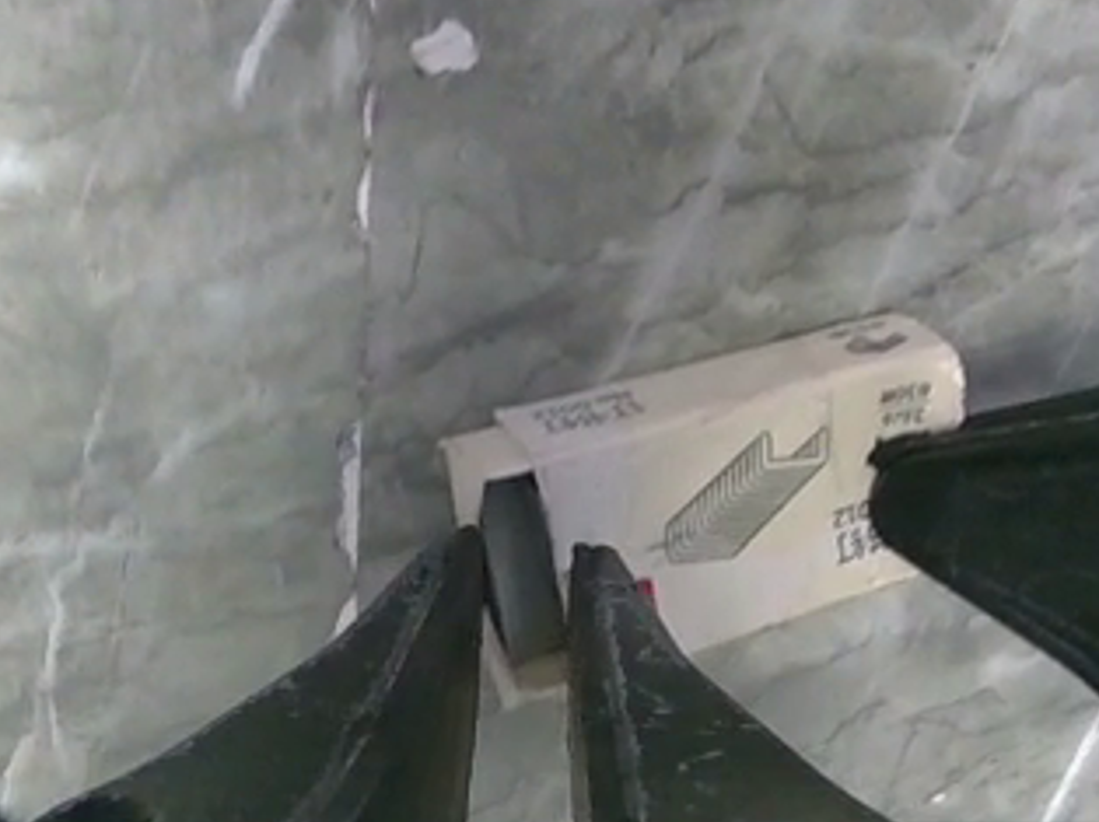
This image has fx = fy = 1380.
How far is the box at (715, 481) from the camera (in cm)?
17.1
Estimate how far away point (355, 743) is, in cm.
8.9
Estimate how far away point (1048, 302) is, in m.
0.188
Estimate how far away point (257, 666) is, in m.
0.162
